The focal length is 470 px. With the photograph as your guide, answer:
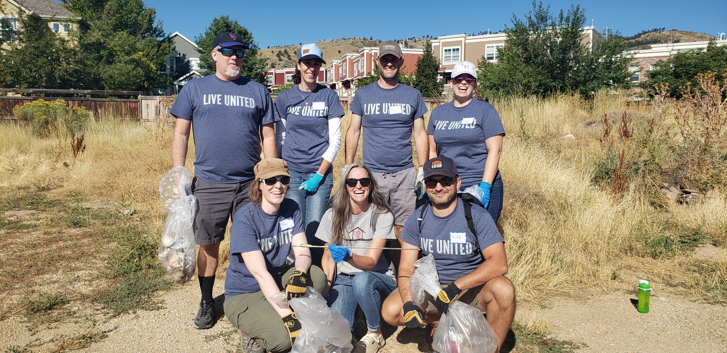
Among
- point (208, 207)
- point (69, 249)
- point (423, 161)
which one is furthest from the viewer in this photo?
point (69, 249)

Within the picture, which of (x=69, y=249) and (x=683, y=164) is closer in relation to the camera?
(x=69, y=249)

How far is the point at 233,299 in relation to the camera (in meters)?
2.95

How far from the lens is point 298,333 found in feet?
8.50

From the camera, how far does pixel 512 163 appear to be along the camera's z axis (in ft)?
22.5

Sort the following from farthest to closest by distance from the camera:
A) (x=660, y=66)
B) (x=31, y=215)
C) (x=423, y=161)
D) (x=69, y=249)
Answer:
(x=660, y=66)
(x=31, y=215)
(x=69, y=249)
(x=423, y=161)

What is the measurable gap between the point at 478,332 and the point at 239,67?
7.79 feet

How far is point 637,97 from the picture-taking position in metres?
17.2

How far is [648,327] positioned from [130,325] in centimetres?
374

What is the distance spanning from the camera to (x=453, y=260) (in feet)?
9.64

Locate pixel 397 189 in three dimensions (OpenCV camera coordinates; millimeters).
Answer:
(264, 99, 3605)

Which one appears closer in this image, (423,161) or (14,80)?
(423,161)

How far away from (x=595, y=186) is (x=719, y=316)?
3.19 metres

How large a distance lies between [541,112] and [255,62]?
1062 inches

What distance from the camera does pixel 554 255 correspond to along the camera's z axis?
454cm

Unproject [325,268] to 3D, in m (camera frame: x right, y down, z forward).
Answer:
(-0.26, 0.62, 3.14)

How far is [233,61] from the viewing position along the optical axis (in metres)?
3.30

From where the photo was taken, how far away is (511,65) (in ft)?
50.9

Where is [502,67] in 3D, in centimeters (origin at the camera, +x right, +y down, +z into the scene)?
(467, -364, 1559)

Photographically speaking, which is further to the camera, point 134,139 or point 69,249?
point 134,139

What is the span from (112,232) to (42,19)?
35.2m

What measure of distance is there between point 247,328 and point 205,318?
67 centimetres

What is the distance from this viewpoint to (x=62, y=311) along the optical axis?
3514mm
